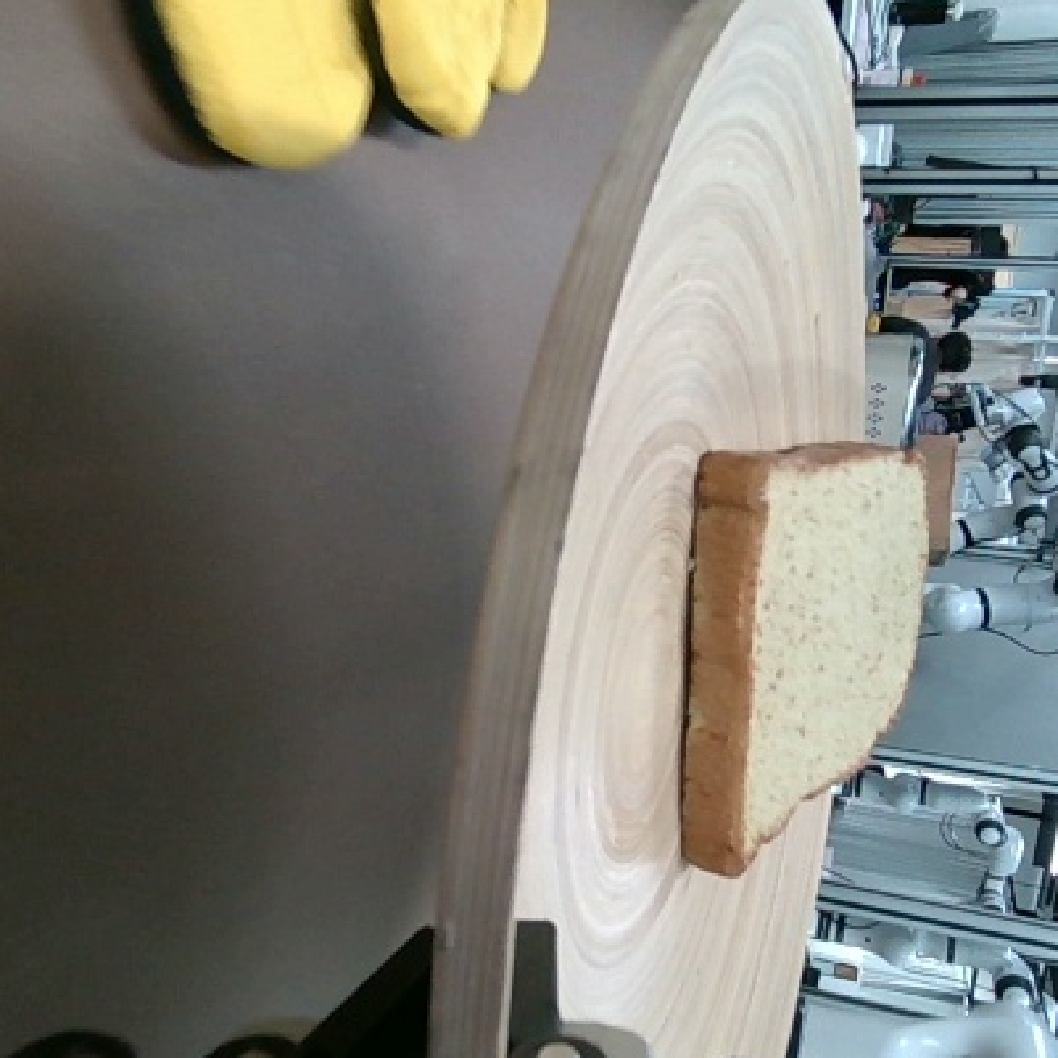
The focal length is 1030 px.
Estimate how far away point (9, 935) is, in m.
0.221
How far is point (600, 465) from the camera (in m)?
0.167
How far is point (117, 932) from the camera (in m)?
0.254
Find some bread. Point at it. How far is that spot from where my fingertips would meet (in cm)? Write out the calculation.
Where the fingertips would meet: pixel (471, 981), depth ≈ 16.4 cm
Bread: pixel (811, 531), depth ≈ 23.0 cm
Forward = object depth − fingertip depth = 23.0 − 16.4 = 6.6 cm
Right of the fingertips ≈ 7.2 cm
Down from the fingertips ≈ -7.6 cm
Distance = √(forward² + right² + down²) = √(6.6² + 7.2² + (-7.6)²) = 12.4 cm
